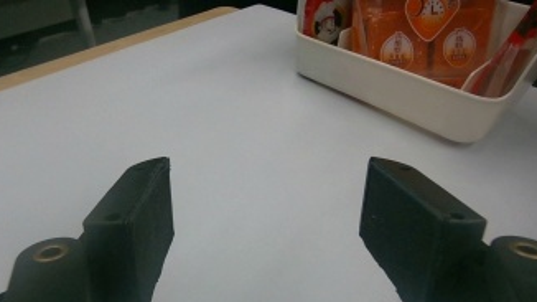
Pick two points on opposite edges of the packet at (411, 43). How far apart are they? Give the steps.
Actual span: about 13.8 cm
Opposite edges: (351, 43), (488, 43)
Apparent span = 488 - 351 = 137 px
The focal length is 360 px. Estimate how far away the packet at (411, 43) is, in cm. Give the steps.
Distance = focal length * actual span / apparent span = 360 * 13.8 / 137 = 36.3 cm
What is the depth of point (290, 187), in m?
0.287
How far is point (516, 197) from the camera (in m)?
0.290
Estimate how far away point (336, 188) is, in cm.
28.8
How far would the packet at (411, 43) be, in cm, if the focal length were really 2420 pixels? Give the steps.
Distance = focal length * actual span / apparent span = 2420 * 13.8 / 137 = 243.8 cm
